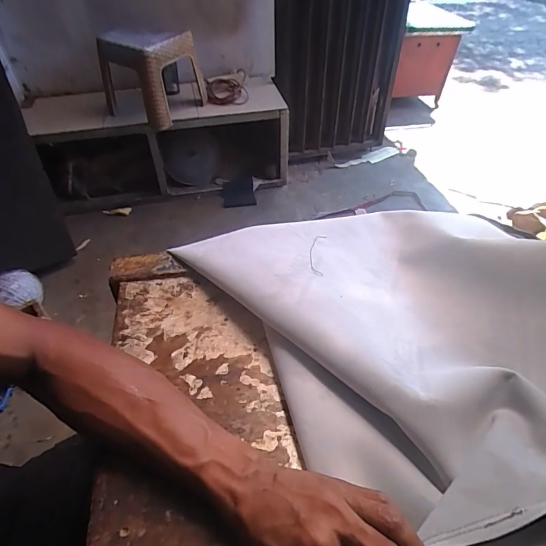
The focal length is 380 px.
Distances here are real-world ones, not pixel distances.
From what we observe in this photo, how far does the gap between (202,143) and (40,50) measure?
710 mm

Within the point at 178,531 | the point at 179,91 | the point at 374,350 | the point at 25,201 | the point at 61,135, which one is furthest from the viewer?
the point at 179,91

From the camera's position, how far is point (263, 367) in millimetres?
447

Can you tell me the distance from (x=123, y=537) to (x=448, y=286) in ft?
1.480

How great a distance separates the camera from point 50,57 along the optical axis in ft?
5.050

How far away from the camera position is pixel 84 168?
1670 millimetres

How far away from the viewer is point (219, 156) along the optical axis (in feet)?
5.721

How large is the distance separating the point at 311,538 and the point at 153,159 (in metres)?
1.611

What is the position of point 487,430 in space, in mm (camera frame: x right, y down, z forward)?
(193, 141, 345)

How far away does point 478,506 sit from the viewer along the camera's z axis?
0.291 meters

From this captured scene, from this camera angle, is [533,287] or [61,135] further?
[61,135]

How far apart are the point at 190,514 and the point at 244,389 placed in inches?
5.05

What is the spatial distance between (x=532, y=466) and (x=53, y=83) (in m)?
1.957

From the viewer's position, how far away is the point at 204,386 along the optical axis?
42.6 centimetres

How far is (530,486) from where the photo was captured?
0.949 feet

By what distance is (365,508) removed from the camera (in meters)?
0.283

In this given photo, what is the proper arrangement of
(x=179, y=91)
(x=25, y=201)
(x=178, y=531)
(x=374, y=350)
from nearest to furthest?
(x=178, y=531)
(x=374, y=350)
(x=25, y=201)
(x=179, y=91)

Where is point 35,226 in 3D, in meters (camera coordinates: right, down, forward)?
(-0.817, -0.160, 1.319)

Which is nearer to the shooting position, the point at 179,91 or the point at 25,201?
the point at 25,201

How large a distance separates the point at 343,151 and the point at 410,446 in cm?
212.9

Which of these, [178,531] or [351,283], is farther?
[351,283]

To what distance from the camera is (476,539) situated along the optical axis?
0.902ft

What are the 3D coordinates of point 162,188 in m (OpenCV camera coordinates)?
(-0.511, -0.392, 1.777)
